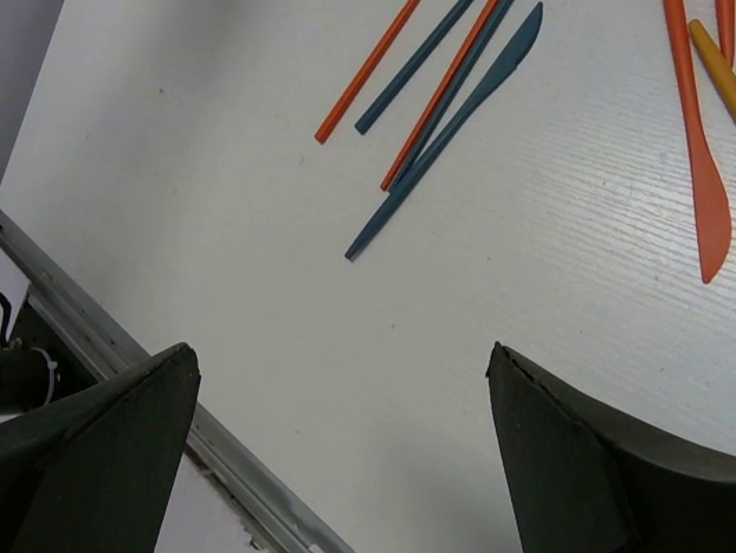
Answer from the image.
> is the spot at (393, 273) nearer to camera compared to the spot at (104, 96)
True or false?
True.
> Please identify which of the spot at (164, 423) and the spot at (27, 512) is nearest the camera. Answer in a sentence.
Between the spot at (164, 423) and the spot at (27, 512), the one more in the foreground is the spot at (27, 512).
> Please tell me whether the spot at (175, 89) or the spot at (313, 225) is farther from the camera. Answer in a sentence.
Of the spot at (175, 89) and the spot at (313, 225), the more distant from the viewpoint is the spot at (175, 89).
